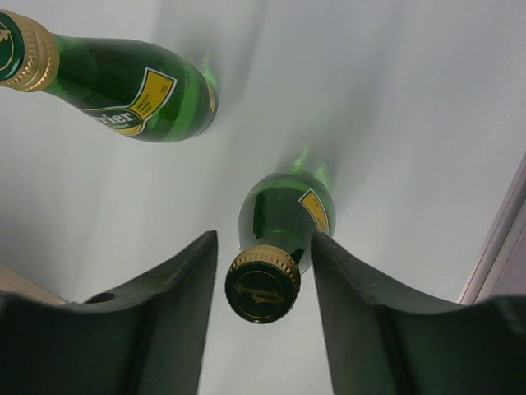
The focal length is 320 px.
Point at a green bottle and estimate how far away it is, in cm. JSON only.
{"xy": [289, 206], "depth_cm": 17.4}
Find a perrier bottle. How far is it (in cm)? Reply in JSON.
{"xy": [141, 90], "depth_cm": 17.9}
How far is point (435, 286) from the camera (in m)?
0.293
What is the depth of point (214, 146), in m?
0.302
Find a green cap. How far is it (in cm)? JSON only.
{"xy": [261, 283], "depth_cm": 11.6}
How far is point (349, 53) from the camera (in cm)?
27.3
